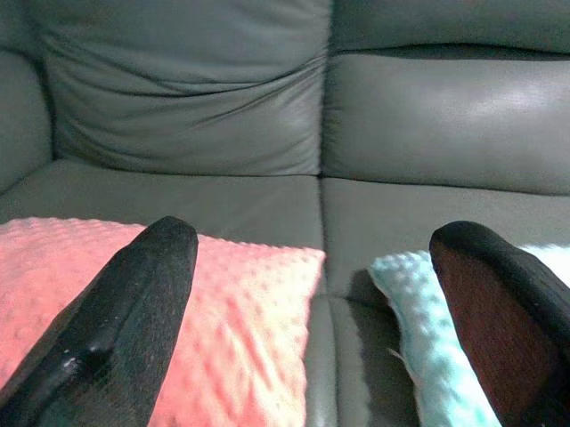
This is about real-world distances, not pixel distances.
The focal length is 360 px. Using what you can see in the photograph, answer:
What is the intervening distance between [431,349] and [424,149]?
42.6 centimetres

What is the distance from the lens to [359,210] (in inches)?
24.88

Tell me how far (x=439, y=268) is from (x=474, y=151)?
0.65 metres

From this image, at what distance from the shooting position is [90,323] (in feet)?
0.19

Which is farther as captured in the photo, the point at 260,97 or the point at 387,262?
the point at 260,97

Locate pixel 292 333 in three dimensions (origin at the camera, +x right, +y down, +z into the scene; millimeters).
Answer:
(8, 118, 346)

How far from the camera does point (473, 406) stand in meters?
0.29

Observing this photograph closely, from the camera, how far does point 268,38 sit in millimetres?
614

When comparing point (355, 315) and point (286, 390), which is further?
point (355, 315)

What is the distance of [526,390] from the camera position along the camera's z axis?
0.07 metres

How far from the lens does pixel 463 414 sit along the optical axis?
11.46 inches

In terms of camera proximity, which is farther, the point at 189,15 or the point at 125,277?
the point at 189,15

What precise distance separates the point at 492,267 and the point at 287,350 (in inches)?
11.21

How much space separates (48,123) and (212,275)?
1.844 feet

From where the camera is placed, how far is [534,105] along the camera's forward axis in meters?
0.65

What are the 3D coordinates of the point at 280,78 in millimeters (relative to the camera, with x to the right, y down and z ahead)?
(-8, -241, 660)

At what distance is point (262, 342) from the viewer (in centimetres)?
31.8

